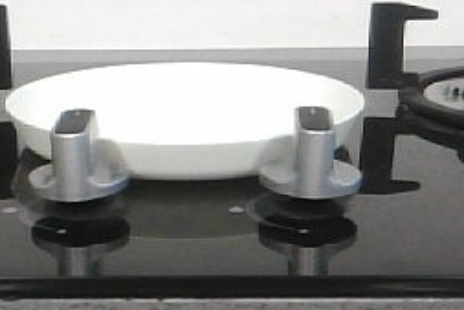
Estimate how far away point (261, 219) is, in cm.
40.2
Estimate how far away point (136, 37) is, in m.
0.785
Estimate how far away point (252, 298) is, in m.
0.311
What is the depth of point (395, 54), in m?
0.530
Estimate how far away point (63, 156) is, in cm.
34.5
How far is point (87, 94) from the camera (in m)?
0.531
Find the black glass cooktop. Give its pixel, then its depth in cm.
(140, 175), 39.7 cm
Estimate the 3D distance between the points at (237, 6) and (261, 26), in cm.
2.7
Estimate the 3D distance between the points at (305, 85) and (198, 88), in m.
0.069
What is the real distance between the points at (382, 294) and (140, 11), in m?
0.535
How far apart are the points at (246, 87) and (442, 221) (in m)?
0.365
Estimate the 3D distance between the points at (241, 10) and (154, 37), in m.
0.078
